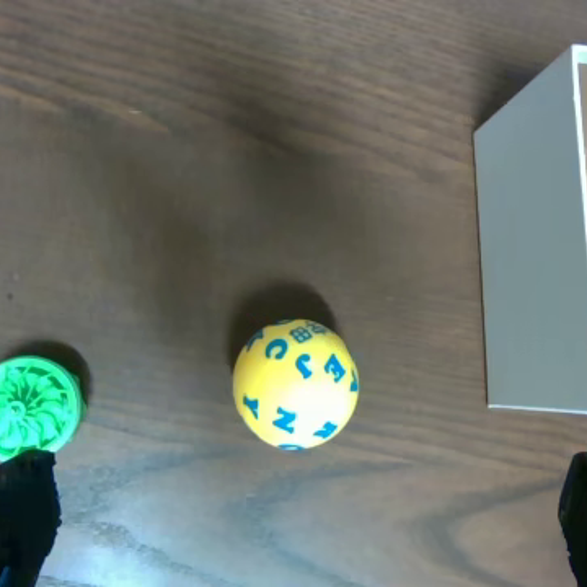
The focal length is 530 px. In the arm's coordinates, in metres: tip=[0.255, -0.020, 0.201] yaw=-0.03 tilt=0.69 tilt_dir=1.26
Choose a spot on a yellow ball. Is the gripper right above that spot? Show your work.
Yellow ball: at (295, 380)
Where the gripper would land: (218, 426)
Gap right in the image: about 0.031 m
Gap up in the image: about 0.023 m
Image right, in the arm's axes = (cos(yaw), sin(yaw)) = (cos(-0.03), sin(-0.03)) = (1.000, -0.030)
Image up, in the arm's axes = (-sin(yaw), cos(yaw)) = (0.030, 1.000)
Move = gap right * image right + gap up * image up = 0.031 * (1.000, -0.030) + 0.023 * (0.030, 1.000) = (0.032, 0.022) m
Goal = tip + move = (0.255, -0.020) + (0.032, 0.022) = (0.287, 0.002) m
Length of the move = sqrt(0.032^2 + 0.022^2) = 0.039 m
Lined up (within 0.02 m)? 0.039 >= 0.02, so no
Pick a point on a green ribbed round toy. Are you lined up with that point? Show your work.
Green ribbed round toy: at (25, 410)
Where the gripper would land: (218, 426)
Gap right in the image: about -0.095 m
Gap up in the image: about 0.008 m
Image right, in the arm's axes = (cos(yaw), sin(yaw)) = (cos(-0.03), sin(-0.03)) = (1.000, -0.030)
Image up, in the arm's axes = (-sin(yaw), cos(yaw)) = (0.030, 1.000)
Move = gap right * image right + gap up * image up = -0.095 * (1.000, -0.030) + 0.008 * (0.030, 1.000) = (-0.095, 0.011) m
Goal = tip + move = (0.255, -0.020) + (-0.095, 0.011) = (0.160, -0.009) m
Length of the move = sqrt((-0.095)^2 + 0.011^2) = 0.096 m
Lined up (within 0.02 m)? 0.096 >= 0.02, so no
